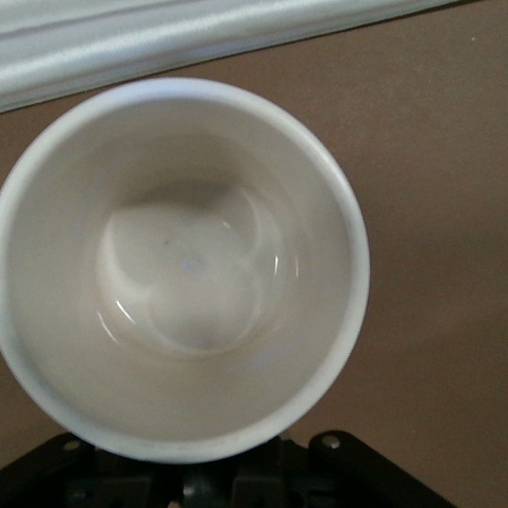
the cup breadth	4.0 inches
